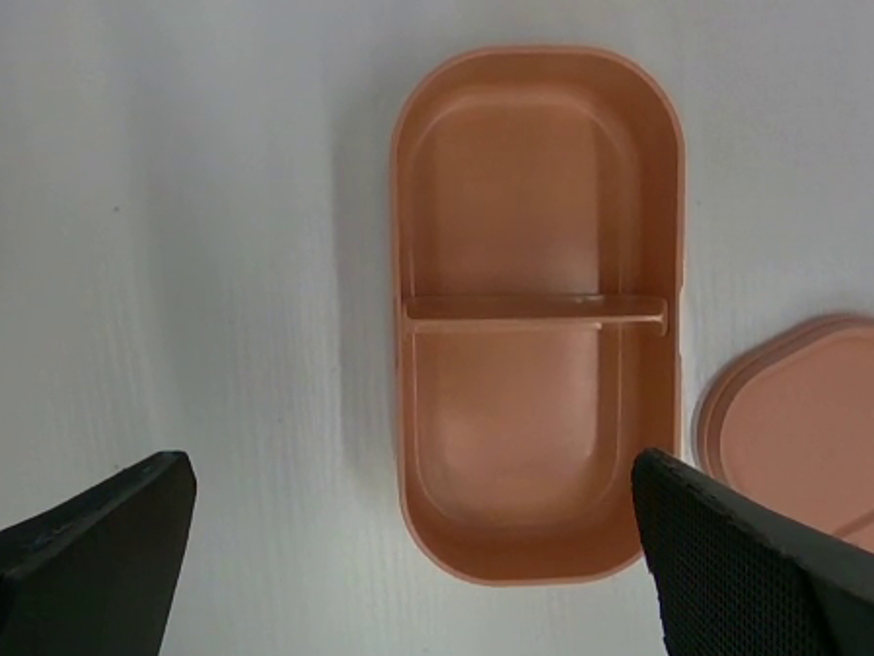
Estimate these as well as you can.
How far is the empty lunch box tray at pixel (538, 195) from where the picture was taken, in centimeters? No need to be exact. 30
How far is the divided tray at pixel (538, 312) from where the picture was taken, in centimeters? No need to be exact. 28
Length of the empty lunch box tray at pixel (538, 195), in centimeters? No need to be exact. 19
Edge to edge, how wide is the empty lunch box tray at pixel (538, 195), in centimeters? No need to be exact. 10
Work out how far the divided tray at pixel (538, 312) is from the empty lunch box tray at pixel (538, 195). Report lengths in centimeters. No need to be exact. 5
